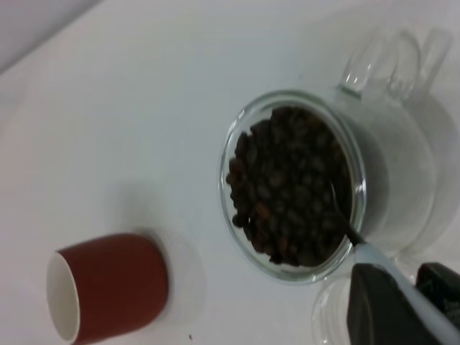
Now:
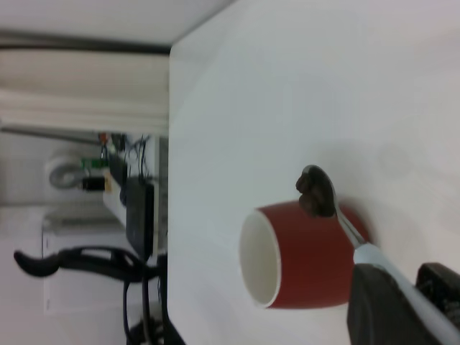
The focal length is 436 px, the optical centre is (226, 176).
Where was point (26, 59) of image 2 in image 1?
out of view
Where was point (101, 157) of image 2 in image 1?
out of view
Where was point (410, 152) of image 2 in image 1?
[182, 184]
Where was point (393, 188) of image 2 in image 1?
[175, 215]
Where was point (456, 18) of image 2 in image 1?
[198, 81]
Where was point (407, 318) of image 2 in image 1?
on the gripper
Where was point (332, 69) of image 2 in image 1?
[122, 119]
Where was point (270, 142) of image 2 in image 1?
[81, 185]
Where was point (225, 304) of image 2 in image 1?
out of view
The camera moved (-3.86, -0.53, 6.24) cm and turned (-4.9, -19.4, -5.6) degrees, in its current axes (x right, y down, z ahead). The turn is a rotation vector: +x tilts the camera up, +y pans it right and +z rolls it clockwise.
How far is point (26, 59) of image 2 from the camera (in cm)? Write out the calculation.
Match in image 1: out of view, so can't triangulate
Depth: about 82.2 cm
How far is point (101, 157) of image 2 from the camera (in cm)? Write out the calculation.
Match in image 1: out of view, so can't triangulate
Depth: about 240.4 cm
